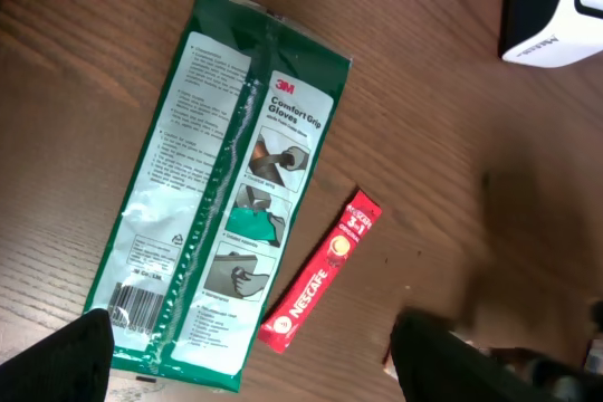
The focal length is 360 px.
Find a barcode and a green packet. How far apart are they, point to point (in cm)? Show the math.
Barcode: at (133, 306), depth ≈ 26.8 cm
Green packet: at (255, 83), depth ≈ 28.3 cm
Gap in the image plane ≈ 19.2 cm
Depth gap = 28.3 − 26.8 = 1.5 cm
Distance = √(gap in the image plane² + depth gap²) = √(19.2² + 1.5²) = 19.3 cm
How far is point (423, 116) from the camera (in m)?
0.35
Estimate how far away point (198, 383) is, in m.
0.29
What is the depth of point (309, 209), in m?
0.32
